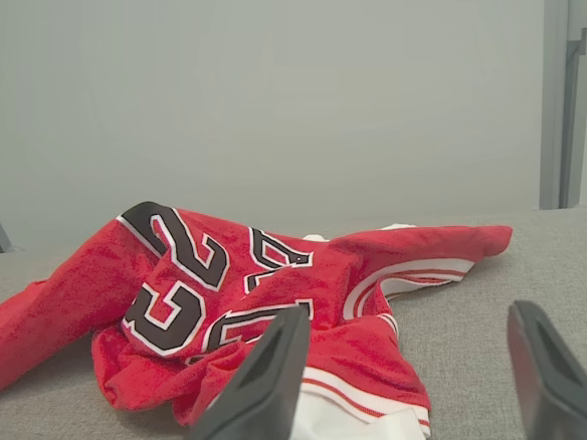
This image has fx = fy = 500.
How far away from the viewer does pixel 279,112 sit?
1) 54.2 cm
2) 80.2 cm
2) 80.2 cm
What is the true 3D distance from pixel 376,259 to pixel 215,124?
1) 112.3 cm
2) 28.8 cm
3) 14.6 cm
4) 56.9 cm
4) 56.9 cm
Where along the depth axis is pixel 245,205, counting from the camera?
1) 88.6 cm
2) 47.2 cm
1) 88.6 cm
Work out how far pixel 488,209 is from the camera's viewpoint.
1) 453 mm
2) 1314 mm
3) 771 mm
3) 771 mm
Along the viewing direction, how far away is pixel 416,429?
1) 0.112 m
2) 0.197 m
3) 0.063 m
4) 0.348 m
2) 0.197 m
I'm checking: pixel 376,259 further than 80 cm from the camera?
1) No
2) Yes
1) No
